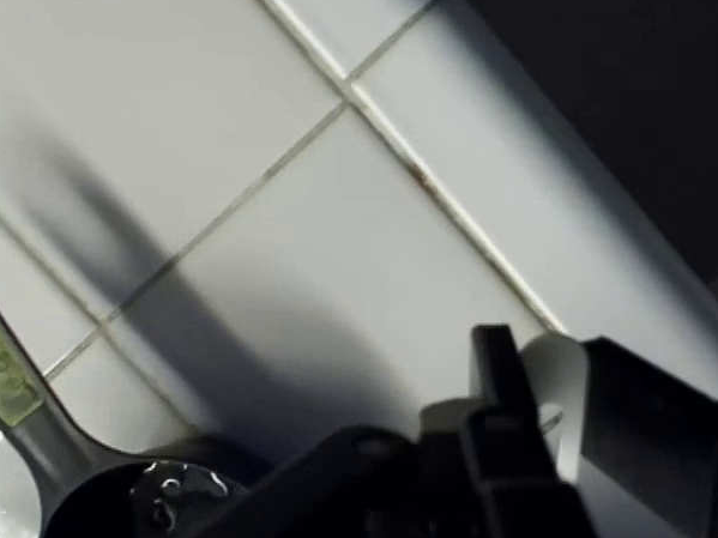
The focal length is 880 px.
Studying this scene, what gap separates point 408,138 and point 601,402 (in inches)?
4.92

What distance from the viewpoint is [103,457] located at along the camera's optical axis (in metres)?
0.24

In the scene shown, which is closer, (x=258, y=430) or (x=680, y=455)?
(x=680, y=455)

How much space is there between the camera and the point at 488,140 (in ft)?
0.82

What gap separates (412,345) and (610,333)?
5.8cm

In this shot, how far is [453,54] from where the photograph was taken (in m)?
0.25

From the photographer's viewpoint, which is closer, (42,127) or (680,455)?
(680,455)

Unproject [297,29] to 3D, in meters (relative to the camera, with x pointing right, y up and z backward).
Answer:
(-0.017, 0.068, -0.252)

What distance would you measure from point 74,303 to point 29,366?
1.54 inches

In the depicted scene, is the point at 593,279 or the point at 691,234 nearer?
the point at 593,279

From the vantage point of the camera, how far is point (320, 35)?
0.25 metres

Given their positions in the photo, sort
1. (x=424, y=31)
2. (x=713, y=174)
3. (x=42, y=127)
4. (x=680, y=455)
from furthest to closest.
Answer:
(x=713, y=174) > (x=42, y=127) > (x=424, y=31) > (x=680, y=455)

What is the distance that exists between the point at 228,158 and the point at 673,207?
945 millimetres

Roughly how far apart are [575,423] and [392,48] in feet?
0.44

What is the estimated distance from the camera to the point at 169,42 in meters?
0.26

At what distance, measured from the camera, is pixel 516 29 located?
109.3 cm

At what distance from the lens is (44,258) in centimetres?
27.4

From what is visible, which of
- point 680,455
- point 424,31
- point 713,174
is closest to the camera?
point 680,455

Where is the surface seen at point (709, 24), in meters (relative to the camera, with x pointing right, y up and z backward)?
(0.430, 0.300, -1.065)

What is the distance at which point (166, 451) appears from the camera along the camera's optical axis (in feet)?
0.82

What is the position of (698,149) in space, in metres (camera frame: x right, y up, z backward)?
(0.425, 0.150, -1.086)

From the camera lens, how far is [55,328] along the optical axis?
0.28 metres
